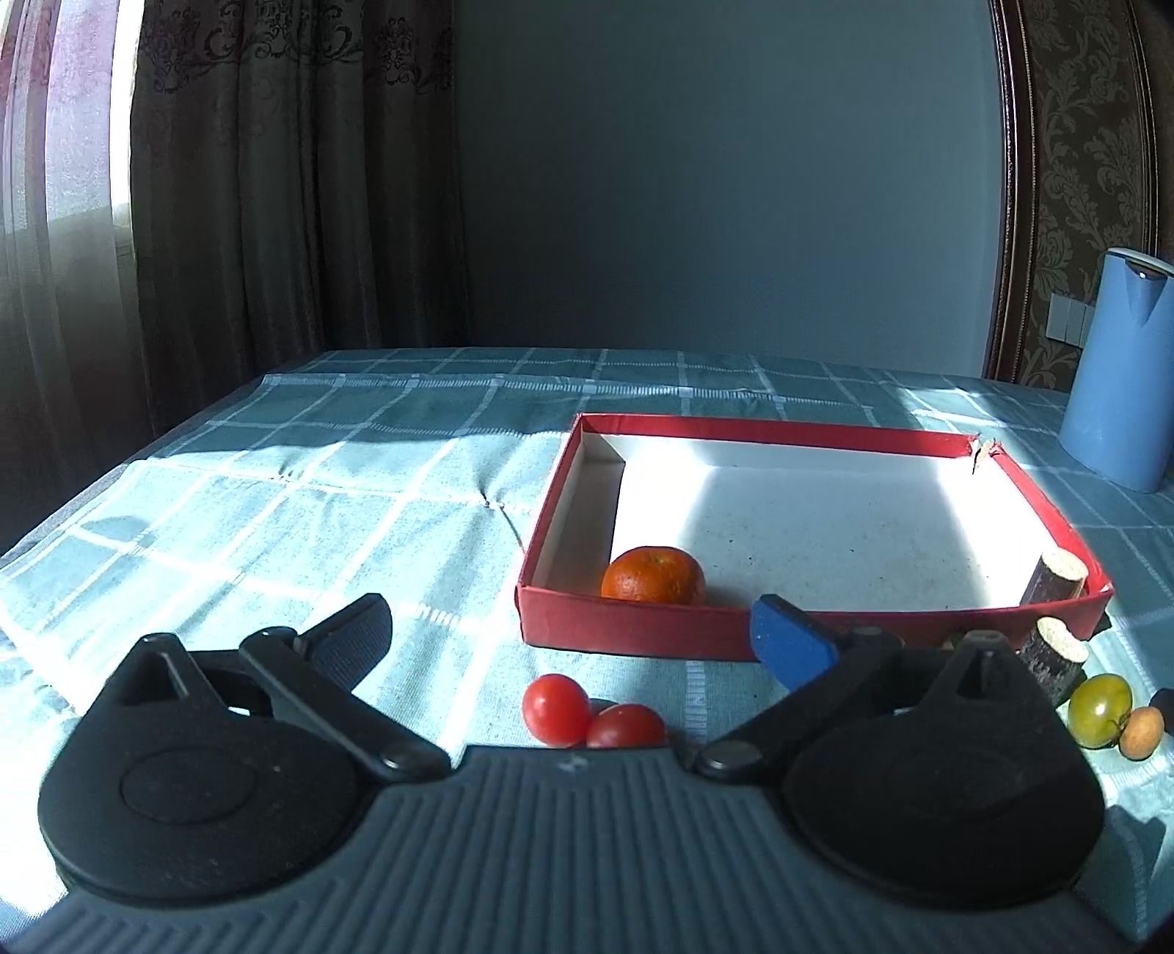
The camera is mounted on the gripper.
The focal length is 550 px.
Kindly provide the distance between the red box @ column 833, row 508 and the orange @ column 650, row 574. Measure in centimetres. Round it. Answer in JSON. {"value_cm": 17}
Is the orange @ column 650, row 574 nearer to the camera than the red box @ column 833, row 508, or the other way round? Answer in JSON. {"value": "orange"}
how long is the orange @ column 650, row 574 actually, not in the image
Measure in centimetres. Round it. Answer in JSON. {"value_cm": 4}
